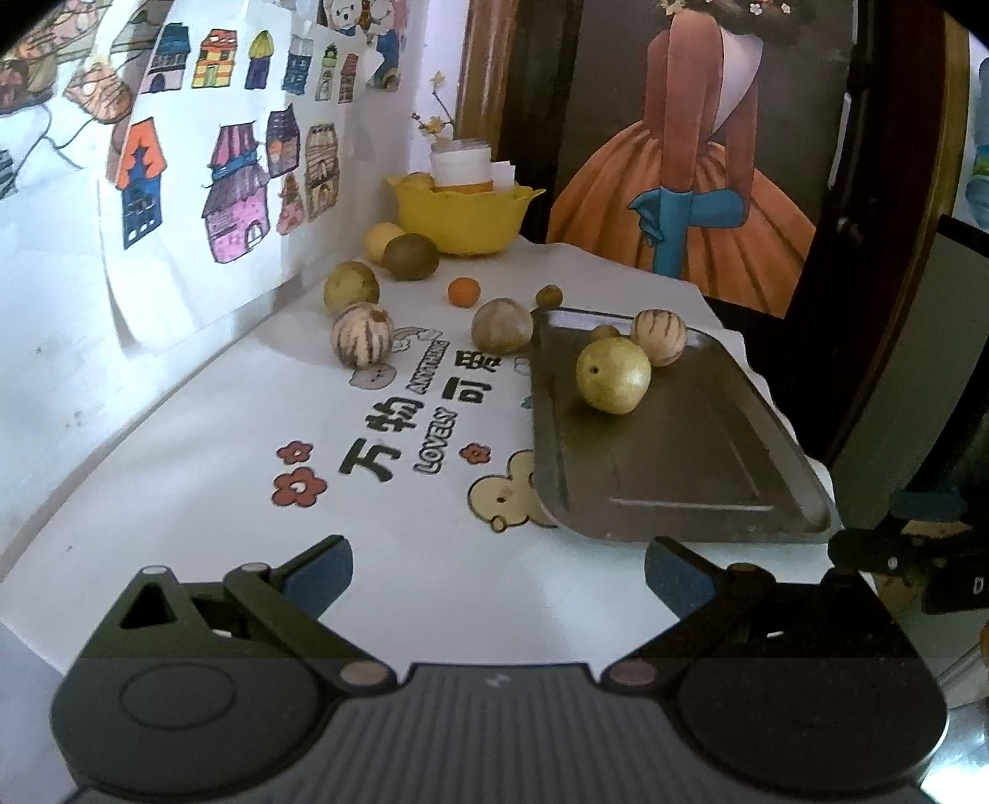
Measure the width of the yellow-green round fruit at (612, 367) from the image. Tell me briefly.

roughly 2.1 inches

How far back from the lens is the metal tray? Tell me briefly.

11.5 inches.

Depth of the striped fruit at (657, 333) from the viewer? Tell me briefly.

Roughly 14.6 inches from the viewpoint.

